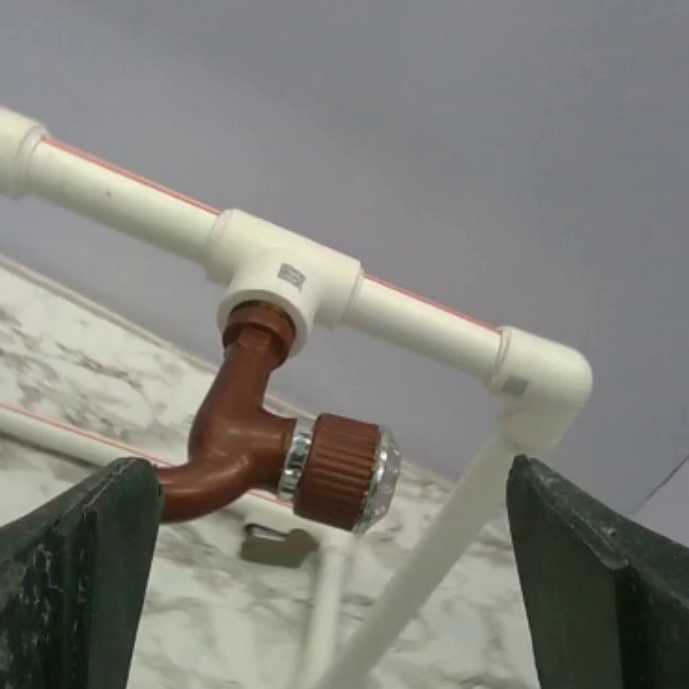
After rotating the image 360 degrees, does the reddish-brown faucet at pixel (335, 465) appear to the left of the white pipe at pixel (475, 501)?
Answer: Yes.
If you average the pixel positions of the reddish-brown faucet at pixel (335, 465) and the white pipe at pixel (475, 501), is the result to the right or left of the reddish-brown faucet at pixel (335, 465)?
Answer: Right.
